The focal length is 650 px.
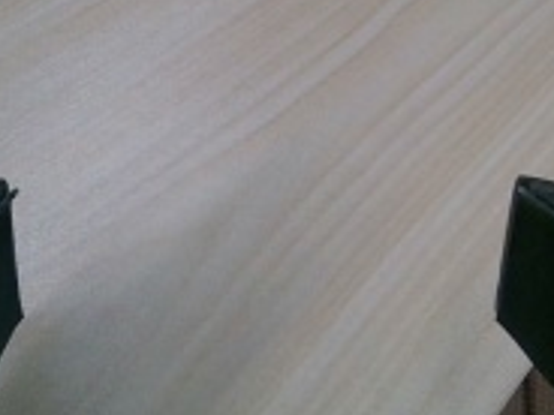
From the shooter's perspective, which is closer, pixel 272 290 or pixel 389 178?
pixel 272 290

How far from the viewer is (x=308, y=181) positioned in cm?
15.4

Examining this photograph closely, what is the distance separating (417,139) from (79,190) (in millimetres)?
85

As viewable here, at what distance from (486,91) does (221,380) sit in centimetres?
10.7

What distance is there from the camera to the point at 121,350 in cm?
12.6

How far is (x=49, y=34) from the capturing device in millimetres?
147

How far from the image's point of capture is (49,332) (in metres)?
0.12

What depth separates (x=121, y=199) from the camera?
0.14 metres

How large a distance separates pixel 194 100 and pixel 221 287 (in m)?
0.04

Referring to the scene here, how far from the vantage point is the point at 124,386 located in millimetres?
124

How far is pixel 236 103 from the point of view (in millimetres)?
156

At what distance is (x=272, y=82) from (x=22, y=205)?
6.8cm

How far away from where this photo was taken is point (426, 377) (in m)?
0.14

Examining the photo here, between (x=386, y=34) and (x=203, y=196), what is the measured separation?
0.240 feet

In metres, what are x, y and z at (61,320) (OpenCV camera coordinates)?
(-0.042, 0.022, 0.124)

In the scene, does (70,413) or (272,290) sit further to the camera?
(272,290)

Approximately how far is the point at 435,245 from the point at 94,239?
78 mm

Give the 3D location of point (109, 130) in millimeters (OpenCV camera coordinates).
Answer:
(-38, -17, 143)

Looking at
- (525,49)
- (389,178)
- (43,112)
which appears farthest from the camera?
(525,49)

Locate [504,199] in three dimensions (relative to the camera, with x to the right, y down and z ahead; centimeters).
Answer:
(5.5, -0.2, 17.0)

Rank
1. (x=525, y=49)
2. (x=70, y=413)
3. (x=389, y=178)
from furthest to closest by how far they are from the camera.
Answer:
(x=525, y=49), (x=389, y=178), (x=70, y=413)

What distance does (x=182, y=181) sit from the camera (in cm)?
14.4

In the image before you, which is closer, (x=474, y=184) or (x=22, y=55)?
(x=22, y=55)
